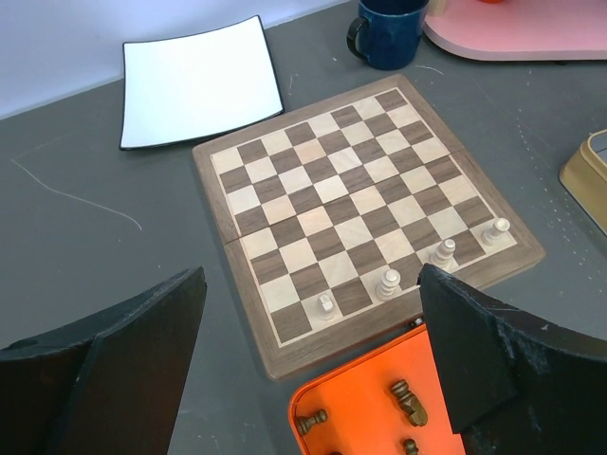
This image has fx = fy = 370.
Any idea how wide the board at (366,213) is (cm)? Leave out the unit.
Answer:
28.8
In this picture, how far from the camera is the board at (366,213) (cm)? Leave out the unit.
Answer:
38.9
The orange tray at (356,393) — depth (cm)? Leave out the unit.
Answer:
33.0
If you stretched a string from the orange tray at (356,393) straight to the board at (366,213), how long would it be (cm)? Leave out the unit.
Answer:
17.5
